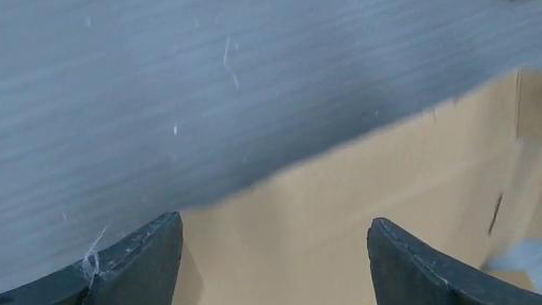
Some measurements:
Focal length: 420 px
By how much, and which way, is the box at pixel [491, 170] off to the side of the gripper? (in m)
0.169m right
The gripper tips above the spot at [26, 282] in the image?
yes
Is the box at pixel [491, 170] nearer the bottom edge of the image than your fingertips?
no
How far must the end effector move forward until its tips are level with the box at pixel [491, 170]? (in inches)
~5.0in
